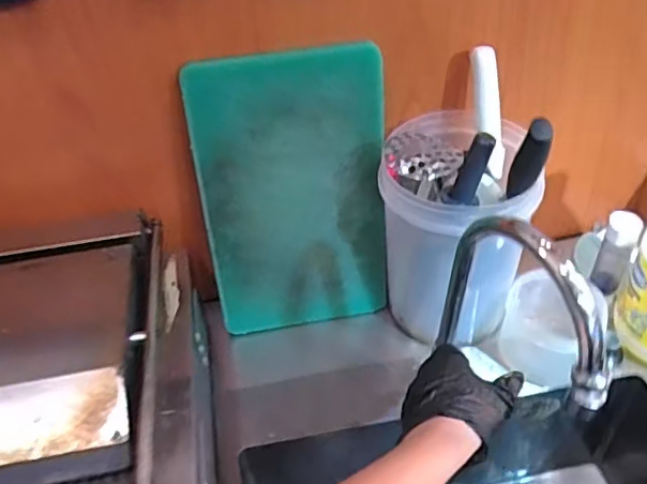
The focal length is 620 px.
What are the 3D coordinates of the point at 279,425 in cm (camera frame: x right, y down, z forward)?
(-4.7, 19.3, 64.8)

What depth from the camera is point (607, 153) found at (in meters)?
0.772

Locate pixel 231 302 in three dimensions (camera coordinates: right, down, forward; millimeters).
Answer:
(-107, 71, 720)

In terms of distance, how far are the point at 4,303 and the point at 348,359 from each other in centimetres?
40.5

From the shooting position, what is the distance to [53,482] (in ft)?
1.515

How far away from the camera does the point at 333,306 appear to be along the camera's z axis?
0.747 meters

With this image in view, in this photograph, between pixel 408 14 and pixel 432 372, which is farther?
pixel 408 14

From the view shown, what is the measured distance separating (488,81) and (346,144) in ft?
0.507

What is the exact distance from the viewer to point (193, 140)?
607 mm

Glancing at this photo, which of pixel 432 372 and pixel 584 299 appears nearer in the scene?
pixel 584 299

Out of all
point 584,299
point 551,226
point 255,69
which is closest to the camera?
point 584,299

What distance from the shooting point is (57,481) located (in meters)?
0.462

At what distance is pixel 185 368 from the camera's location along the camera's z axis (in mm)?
591

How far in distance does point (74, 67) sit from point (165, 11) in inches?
4.10

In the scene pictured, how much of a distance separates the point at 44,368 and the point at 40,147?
23.6 centimetres

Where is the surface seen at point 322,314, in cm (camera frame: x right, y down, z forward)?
(-0.1, 8.8, 75.3)

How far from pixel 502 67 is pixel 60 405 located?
533mm

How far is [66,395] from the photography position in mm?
479

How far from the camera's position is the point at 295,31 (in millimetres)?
588

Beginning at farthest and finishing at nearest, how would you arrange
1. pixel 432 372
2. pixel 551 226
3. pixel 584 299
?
pixel 551 226
pixel 432 372
pixel 584 299

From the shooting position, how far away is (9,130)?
2.022ft

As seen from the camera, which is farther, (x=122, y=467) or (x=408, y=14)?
(x=408, y=14)

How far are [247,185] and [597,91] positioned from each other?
1.376 feet
